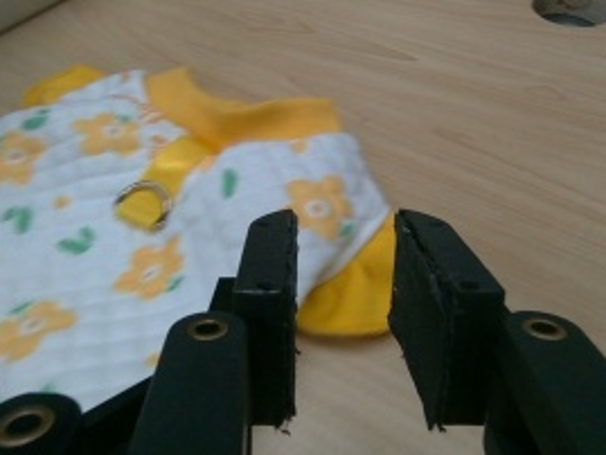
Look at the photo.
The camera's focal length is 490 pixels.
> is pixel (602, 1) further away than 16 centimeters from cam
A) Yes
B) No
A
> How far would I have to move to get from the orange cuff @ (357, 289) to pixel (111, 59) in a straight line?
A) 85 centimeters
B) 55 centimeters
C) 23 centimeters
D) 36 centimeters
C
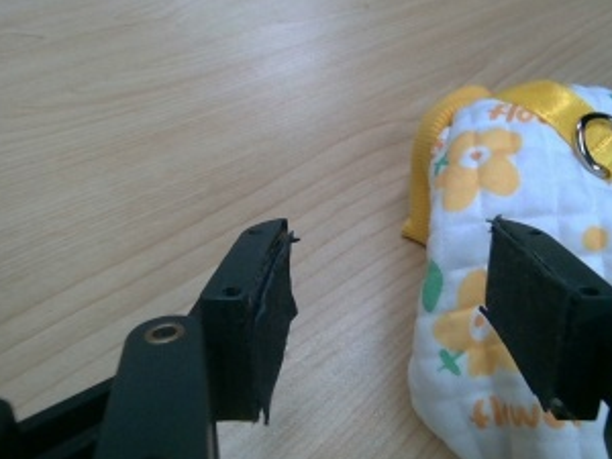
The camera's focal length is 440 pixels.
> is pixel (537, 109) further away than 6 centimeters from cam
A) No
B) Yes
B
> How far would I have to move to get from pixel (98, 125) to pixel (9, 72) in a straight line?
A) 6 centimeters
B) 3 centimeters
A
